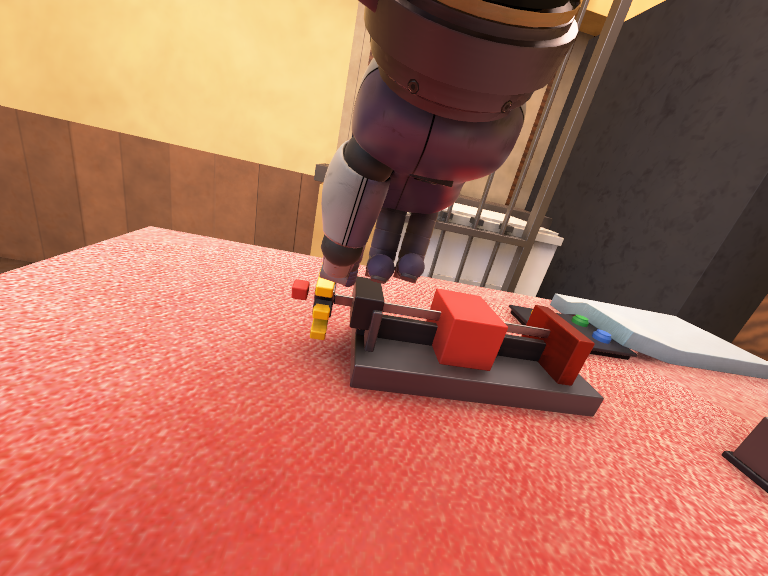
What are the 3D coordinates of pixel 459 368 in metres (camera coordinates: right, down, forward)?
(0.081, 0.086, 0.330)

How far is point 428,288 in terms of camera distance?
629 millimetres

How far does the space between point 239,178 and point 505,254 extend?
1.515 metres

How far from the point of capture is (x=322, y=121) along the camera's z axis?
1692mm

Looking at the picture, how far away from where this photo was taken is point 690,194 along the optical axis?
95.1 cm

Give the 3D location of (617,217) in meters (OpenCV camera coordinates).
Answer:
(0.907, -0.274, 1.194)

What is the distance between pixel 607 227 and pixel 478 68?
145.4 cm

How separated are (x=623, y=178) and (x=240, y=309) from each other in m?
1.449

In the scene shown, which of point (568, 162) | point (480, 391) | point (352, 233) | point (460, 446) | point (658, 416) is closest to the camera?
point (352, 233)

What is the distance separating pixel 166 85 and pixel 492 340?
81.42 inches

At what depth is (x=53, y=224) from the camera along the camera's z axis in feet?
5.857

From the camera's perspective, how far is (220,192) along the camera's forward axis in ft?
5.873

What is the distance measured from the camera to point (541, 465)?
0.269m

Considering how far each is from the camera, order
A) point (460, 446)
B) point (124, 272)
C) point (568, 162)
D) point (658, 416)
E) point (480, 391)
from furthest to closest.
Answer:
point (568, 162) → point (124, 272) → point (658, 416) → point (480, 391) → point (460, 446)

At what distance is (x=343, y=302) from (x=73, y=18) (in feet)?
7.274

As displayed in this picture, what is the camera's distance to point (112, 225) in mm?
1813

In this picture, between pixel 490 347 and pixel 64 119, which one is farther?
pixel 64 119

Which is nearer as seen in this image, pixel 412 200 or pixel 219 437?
pixel 412 200

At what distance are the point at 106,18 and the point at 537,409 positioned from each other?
2335mm

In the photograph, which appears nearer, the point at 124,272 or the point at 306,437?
the point at 306,437

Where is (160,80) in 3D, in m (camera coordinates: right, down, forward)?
(-1.139, -1.057, 1.565)

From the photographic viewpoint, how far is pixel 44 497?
6.72 inches

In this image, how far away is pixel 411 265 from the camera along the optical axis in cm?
16.4
